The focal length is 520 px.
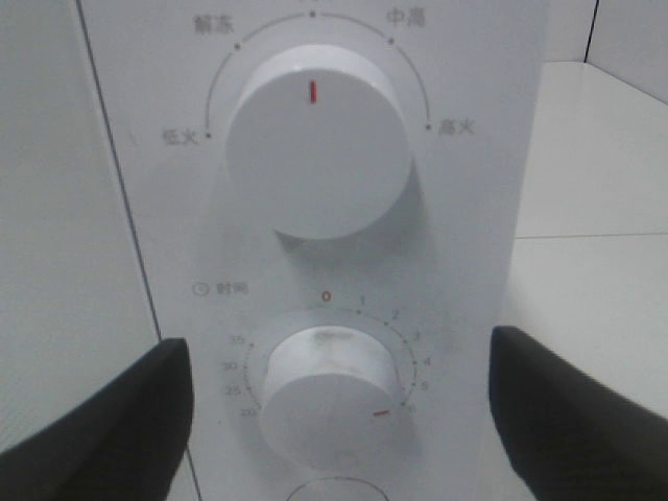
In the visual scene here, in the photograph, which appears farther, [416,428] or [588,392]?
[416,428]

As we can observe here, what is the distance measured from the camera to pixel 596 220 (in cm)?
44.9

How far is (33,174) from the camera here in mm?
122

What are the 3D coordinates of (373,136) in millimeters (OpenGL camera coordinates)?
(8, 18, -99)

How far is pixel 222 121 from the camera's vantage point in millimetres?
114

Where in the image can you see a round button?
[334,491]

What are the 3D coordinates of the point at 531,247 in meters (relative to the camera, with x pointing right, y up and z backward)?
(0.157, -0.014, -0.414)

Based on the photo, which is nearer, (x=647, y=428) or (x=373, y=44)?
(x=647, y=428)

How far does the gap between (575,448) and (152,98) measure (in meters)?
0.104

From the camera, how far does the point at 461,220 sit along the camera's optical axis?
0.414 feet

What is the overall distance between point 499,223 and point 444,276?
0.019 meters

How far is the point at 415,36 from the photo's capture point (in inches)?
4.18

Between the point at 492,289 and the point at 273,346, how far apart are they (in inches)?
2.40

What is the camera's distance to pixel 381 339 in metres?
0.144

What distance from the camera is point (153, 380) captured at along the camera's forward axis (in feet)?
0.312

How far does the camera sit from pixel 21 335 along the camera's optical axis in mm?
145

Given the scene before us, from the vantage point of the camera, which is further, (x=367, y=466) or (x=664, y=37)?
(x=664, y=37)

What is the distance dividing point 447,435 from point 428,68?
113 millimetres
